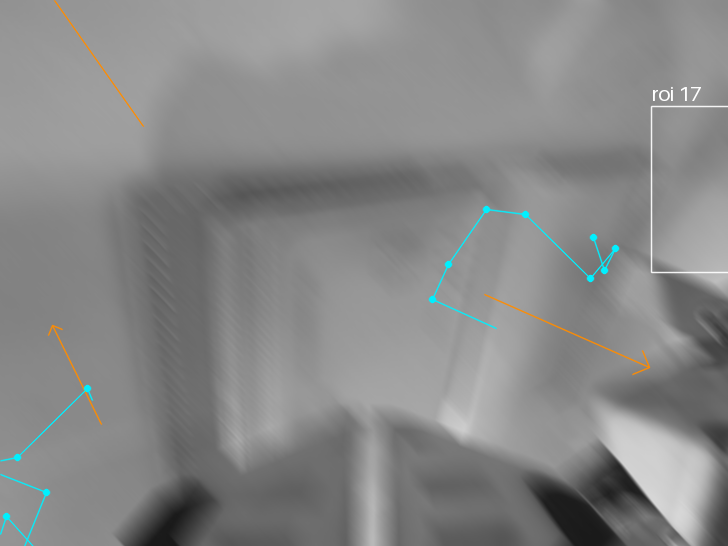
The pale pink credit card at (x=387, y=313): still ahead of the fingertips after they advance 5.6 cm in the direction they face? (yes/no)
no
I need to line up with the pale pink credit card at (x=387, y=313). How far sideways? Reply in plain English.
Best guess: 0.4 cm to the right.
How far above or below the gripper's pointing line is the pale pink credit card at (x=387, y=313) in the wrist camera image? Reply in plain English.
That's 1.7 cm up, gripper frame.
